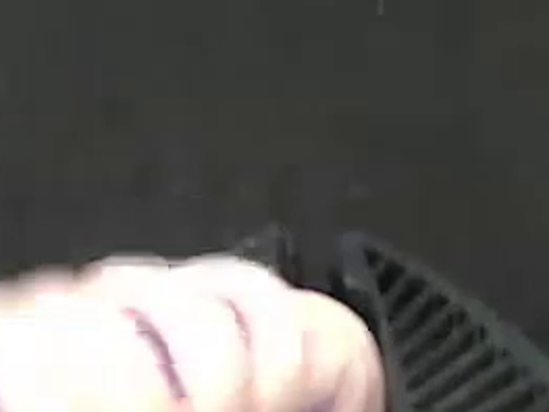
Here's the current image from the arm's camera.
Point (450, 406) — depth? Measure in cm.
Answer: about 9.9 cm
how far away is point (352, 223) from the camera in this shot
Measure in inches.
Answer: about 10.6 in
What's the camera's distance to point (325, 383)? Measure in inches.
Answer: about 4.2 in
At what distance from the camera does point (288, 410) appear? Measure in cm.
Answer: about 10.3 cm
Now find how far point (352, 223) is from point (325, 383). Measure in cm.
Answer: about 16.6 cm
